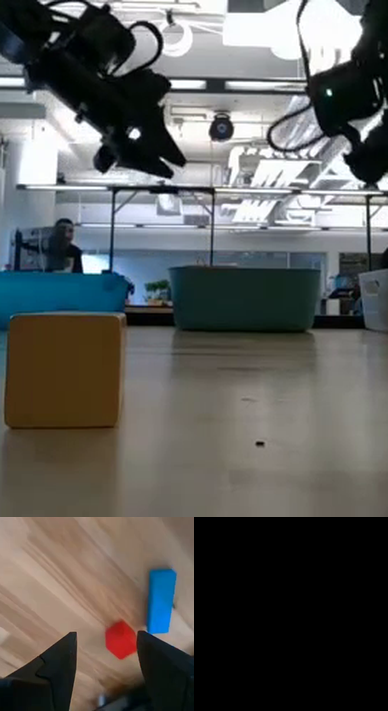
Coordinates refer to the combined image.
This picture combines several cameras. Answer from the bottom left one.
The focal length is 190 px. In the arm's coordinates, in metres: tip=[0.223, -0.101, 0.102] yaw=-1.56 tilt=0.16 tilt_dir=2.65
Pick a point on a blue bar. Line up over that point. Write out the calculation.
Blue bar: at (161, 600)
Where the gripper would land: (108, 574)
Error right in the picture ≈ 0.060 m
Error up in the picture ≈ -0.025 m
Picture right, in the arm's axes = (cos(yaw), sin(yaw)) = (cos(-1.56), sin(-1.56)) = (0.011, -1.000)
Picture up, in the arm's axes = (-sin(yaw), cos(yaw)) = (1.000, 0.011)
Move = error right · picture right + error up · picture up = 0.060 · (0.011, -1.000) + (-0.025) · (1.000, 0.011) = (-0.024, -0.060) m
New position = tip + move = (0.223, -0.101) + (-0.024, -0.060) = (0.199, -0.161) m
Distance to move = √((-0.024)² + (-0.060)²) = 0.065 m
Lined up before moving (within 0.02 m)? 0.065 ≥ 0.02, so no
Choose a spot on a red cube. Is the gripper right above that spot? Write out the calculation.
Red cube: at (120, 639)
Where the gripper would land: (108, 574)
Error right in the picture ≈ 0.018 m
Error up in the picture ≈ -0.071 m
Picture right, in the arm's axes = (cos(yaw), sin(yaw)) = (cos(-1.56), sin(-1.56)) = (0.011, -1.000)
Picture up, in the arm's axes = (-sin(yaw), cos(yaw)) = (1.000, 0.011)
Move = error right · picture right + error up · picture up = 0.018 · (0.011, -1.000) + (-0.071) · (1.000, 0.011) = (-0.071, -0.019) m
New position = tip + move = (0.223, -0.101) + (-0.071, -0.019) = (0.152, -0.120) m
Distance to move = √((-0.071)² + (-0.019)²) = 0.073 m
Lined up (within 0.02 m)? 0.073 ≥ 0.02, so no
